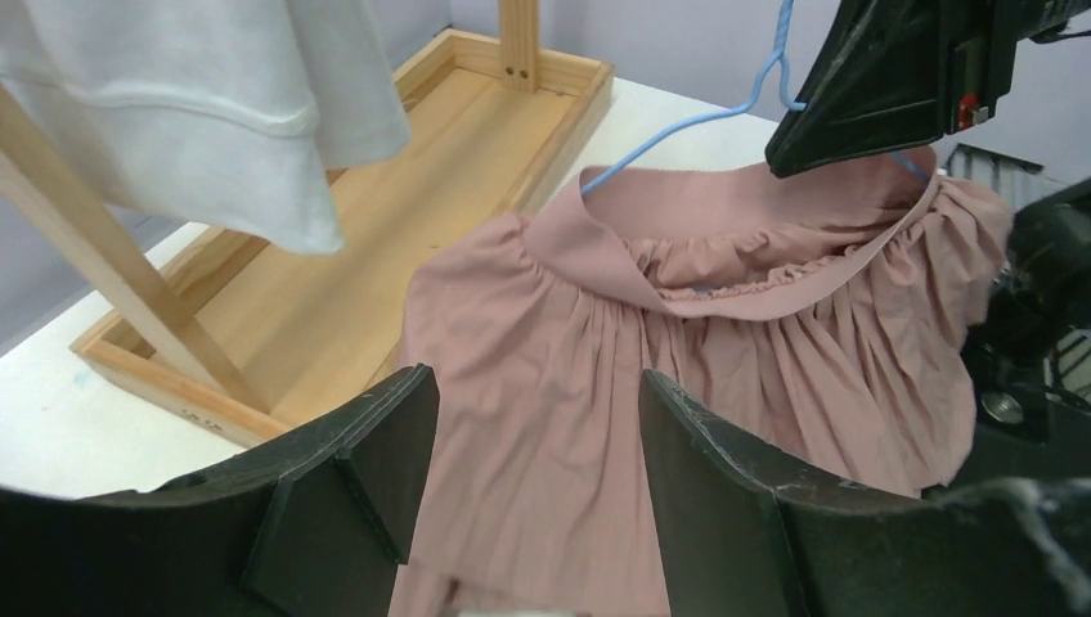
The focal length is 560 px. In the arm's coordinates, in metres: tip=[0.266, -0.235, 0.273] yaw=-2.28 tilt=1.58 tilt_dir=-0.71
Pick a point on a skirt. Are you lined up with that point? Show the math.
Skirt: pixel (721, 347)
Going straight down, the gripper lands at: (540, 596)
Gap right in the picture ≈ 0.115 m
Gap up in the picture ≈ 0.133 m
Picture right, in the arm's axes = (cos(yaw), sin(yaw)) = (cos(-2.28), sin(-2.28)) = (-0.651, -0.759)
Picture up, in the arm's axes = (-sin(yaw), cos(yaw)) = (0.759, -0.651)
Move = gap right × picture right + gap up × picture up = 0.115 × (-0.651, -0.759) + 0.133 × (0.759, -0.651) = (0.026, -0.174) m
Target = tip + move = (0.266, -0.235) + (0.026, -0.174) = (0.292, -0.409) m
Length of the move = √(0.026² + (-0.174)²) = 0.176 m
Lined up (within 0.02 m)? 0.176 ≥ 0.02, so no
